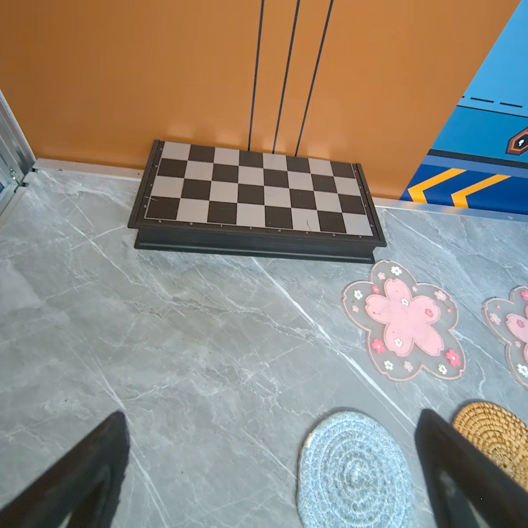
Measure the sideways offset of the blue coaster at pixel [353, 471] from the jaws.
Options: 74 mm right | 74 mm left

74 mm right

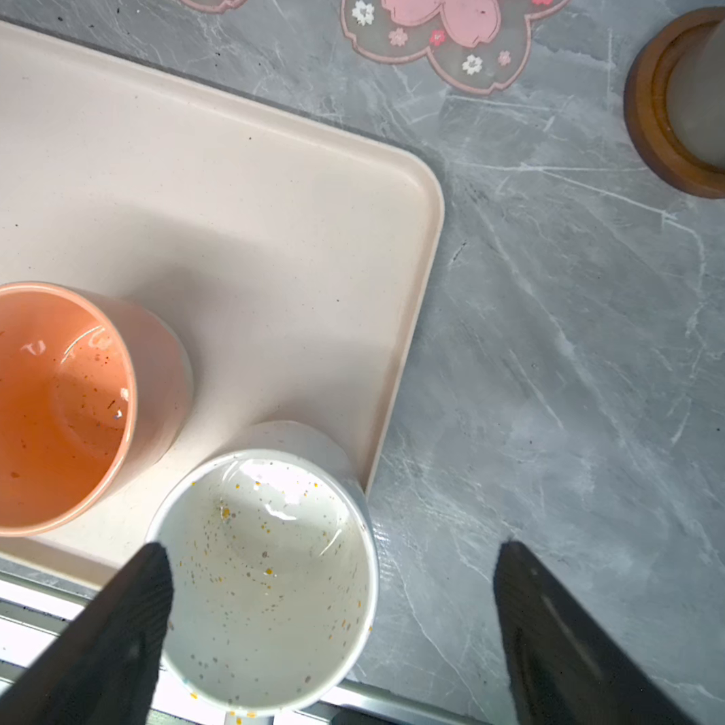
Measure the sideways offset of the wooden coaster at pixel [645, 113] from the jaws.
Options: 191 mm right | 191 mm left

191 mm right

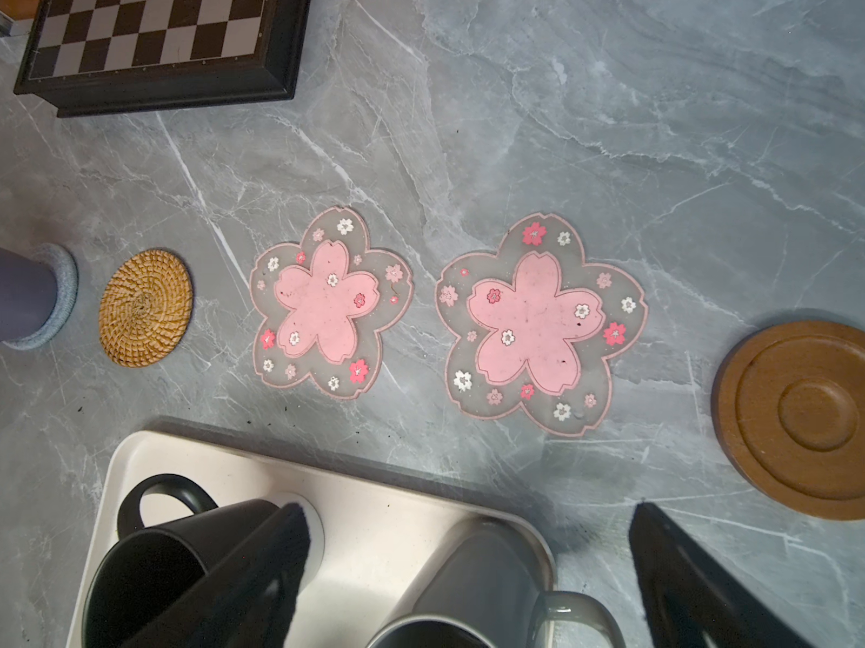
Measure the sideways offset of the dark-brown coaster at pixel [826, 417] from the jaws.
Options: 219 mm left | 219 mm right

219 mm right

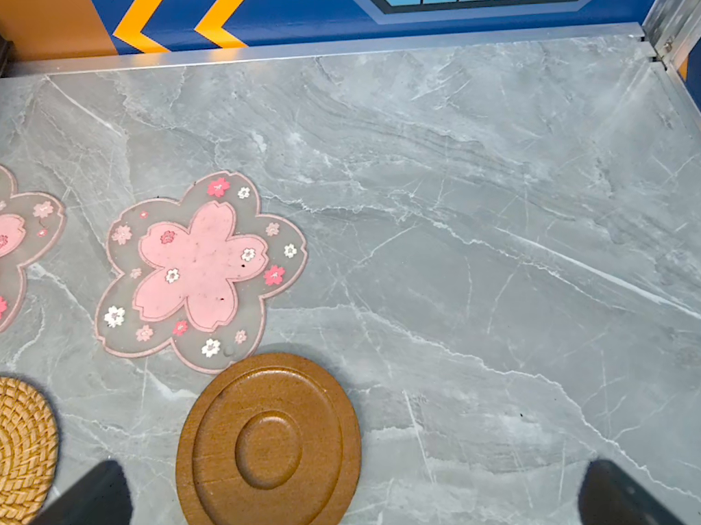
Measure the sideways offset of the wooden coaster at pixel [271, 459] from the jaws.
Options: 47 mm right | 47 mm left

47 mm left

